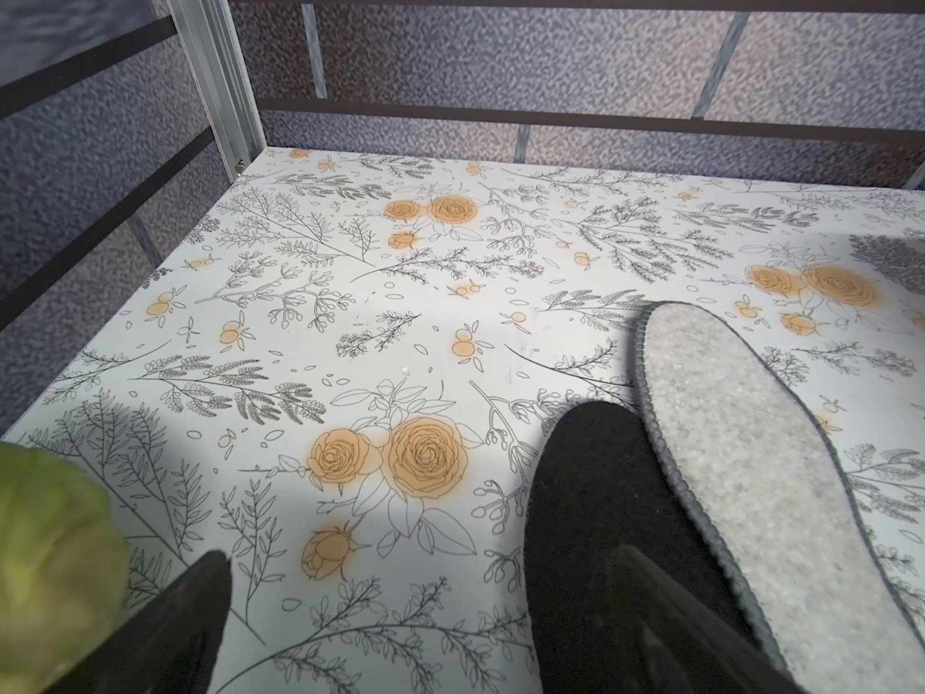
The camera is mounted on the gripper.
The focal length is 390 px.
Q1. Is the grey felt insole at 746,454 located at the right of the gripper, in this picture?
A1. yes

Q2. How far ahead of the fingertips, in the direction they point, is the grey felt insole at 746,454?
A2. roughly 76 millimetres

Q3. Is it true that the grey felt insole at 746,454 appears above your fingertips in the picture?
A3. yes

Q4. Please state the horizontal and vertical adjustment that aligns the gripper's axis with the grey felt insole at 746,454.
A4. 152 millimetres right, 35 millimetres down

